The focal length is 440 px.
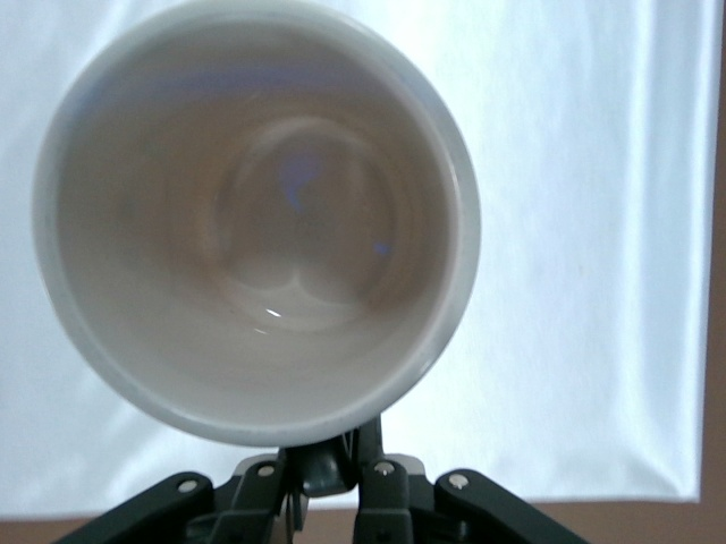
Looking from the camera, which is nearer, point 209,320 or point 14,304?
point 209,320

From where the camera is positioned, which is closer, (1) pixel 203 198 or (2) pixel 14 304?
(1) pixel 203 198

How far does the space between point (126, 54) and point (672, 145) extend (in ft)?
0.993

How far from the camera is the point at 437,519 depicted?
10.6 cm

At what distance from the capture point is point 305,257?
17.6cm

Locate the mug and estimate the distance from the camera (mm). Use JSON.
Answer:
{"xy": [261, 214], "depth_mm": 172}

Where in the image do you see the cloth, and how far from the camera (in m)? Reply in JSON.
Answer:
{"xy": [590, 283], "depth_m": 0.275}

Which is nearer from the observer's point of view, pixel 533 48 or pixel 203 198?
pixel 203 198

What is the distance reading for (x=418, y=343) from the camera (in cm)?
12.2

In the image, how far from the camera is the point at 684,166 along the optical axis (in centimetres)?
27.4

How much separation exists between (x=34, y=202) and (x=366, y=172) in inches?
4.12

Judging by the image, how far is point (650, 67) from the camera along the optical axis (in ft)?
0.885

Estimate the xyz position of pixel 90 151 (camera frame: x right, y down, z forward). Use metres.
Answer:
(-0.068, -0.030, 0.107)

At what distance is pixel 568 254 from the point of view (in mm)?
274

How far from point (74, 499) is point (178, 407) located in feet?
0.780

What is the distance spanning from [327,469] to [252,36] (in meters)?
0.118

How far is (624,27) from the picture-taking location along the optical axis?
0.878ft

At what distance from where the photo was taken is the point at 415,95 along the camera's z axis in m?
0.158

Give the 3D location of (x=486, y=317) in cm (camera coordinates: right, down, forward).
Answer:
(7.5, 2.8, 27.4)
